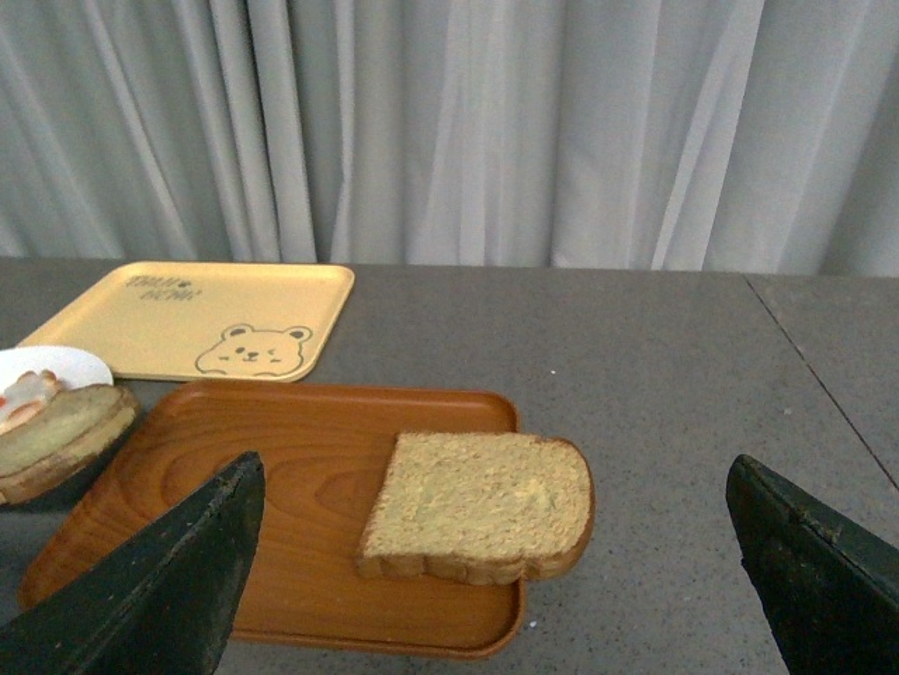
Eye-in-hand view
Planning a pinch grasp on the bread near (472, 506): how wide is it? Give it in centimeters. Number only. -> 14.2
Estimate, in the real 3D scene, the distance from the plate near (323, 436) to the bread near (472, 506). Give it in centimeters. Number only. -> 15.3
